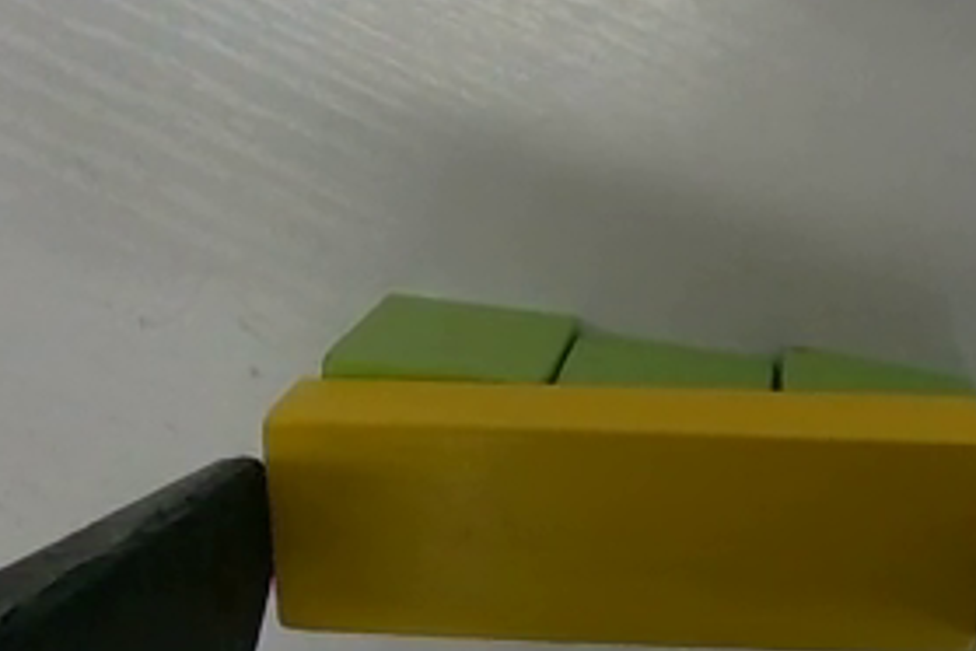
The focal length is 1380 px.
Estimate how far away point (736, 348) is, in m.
0.175
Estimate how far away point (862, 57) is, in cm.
16.4
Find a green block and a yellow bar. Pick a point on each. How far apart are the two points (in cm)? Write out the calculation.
Green block: at (407, 334), depth ≈ 16.5 cm
Yellow bar: at (439, 509), depth ≈ 14.3 cm
Gap across the image ≈ 2.0 cm
Depth gap = 16.5 − 14.3 = 2.2 cm
Straight-line distance = √(gap across the image² + depth gap²) = √(2.0² + 2.2²) = 3.0 cm
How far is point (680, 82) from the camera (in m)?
0.166
